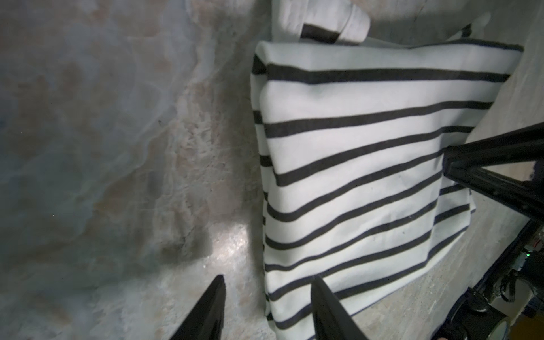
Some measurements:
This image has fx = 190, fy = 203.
<question>In the end effector's frame, what displacement reaches the striped cloth at (359,112)?</question>
<answer>right 4.5 centimeters, then up 7.1 centimeters, then forward 3.2 centimeters</answer>
